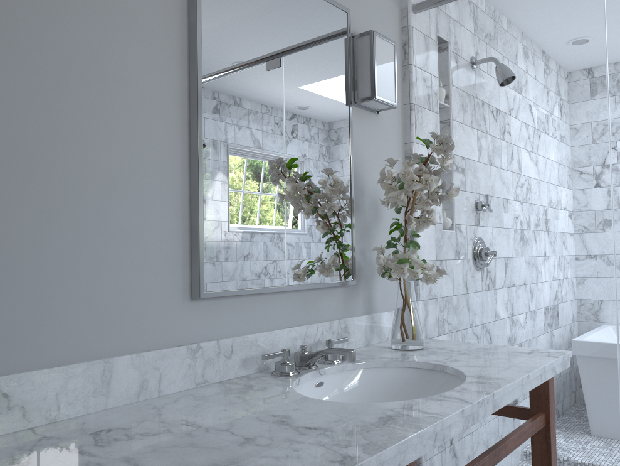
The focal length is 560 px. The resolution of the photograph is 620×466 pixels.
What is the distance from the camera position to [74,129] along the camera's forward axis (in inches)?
47.2

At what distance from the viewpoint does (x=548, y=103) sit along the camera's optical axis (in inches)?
249

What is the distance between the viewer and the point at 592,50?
6.29 meters

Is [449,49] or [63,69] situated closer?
[63,69]

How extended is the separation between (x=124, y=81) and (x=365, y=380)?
107cm

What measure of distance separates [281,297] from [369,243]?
52cm

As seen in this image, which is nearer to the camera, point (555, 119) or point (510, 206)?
point (510, 206)

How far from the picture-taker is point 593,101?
20.9 feet

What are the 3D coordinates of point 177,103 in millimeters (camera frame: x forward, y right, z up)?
(1413, -336, 327)

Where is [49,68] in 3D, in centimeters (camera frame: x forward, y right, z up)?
(116, -54, 34)

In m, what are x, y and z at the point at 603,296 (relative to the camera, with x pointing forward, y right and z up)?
(5.55, 2.93, -0.63)

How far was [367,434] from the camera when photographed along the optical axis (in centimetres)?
101

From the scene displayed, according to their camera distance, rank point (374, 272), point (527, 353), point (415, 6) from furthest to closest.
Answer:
point (415, 6), point (374, 272), point (527, 353)

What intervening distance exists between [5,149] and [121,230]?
0.29 metres

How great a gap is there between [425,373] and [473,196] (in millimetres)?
4021

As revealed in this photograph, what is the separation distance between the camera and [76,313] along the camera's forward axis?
3.89 ft

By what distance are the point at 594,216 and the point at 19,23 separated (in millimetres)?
5992

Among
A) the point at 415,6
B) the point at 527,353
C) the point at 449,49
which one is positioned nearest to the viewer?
the point at 527,353

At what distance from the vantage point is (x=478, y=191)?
5445 millimetres

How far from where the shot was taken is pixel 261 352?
62.2 inches

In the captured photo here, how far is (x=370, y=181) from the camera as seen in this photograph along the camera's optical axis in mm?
2088

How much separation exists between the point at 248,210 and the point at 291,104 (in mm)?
385
